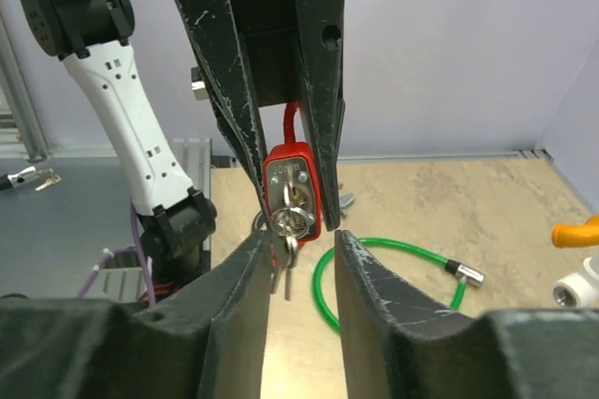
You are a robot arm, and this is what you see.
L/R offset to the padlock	left by 0.005 metres
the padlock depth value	0.154 metres
